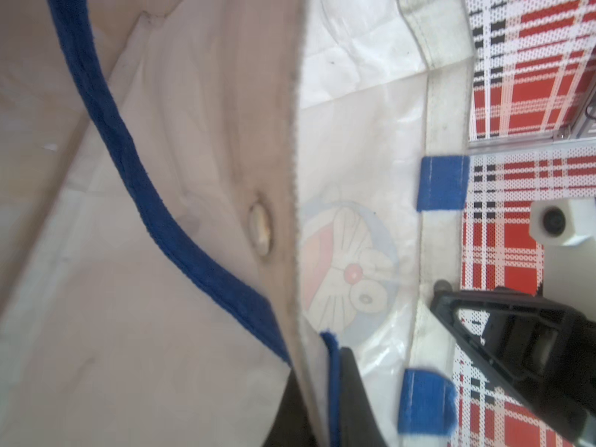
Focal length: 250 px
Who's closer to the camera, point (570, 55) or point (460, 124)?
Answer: point (460, 124)
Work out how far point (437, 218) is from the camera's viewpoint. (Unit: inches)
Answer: 7.3 inches
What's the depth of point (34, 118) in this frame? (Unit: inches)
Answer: 7.5 inches
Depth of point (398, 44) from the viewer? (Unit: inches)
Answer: 6.2 inches
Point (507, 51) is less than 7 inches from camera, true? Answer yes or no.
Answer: no
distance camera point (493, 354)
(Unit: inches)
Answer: 6.6 inches
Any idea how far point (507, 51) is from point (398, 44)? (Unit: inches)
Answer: 19.5 inches
